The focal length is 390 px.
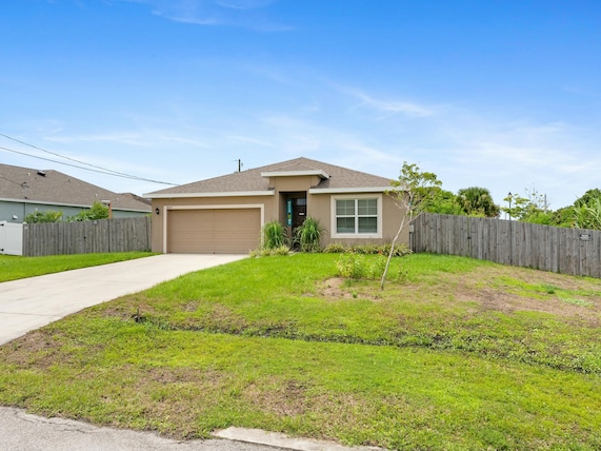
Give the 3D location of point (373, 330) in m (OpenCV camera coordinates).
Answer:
(1.08, 1.56, 5.82)

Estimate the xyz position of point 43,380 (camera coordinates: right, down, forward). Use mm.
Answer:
(-2784, 1682, 4139)

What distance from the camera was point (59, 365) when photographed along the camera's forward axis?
181 inches

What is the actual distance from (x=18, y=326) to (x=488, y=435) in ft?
21.8

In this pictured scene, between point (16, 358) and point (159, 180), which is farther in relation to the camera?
point (159, 180)

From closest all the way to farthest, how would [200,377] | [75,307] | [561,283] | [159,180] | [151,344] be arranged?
[200,377]
[151,344]
[75,307]
[561,283]
[159,180]

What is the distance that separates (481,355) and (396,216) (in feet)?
34.3

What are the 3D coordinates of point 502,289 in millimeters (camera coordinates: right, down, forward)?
(4597, 1451, 8984)

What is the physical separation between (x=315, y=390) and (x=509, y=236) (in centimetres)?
1290

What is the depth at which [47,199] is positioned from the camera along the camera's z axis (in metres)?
24.2

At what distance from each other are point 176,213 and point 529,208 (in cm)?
2110

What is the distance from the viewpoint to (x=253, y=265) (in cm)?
1122

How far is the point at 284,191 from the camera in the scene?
53.1 feet

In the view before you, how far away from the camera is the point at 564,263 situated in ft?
45.2

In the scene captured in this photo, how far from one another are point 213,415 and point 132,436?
66cm

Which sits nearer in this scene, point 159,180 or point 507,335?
point 507,335

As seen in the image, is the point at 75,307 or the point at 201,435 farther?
the point at 75,307

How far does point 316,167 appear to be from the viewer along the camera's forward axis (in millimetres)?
17431

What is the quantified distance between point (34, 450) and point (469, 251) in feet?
47.6

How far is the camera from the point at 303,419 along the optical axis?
331cm

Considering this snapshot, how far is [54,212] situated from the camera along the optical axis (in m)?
22.9

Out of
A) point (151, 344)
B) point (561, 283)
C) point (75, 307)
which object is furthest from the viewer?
point (561, 283)

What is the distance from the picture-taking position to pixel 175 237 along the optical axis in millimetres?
17357
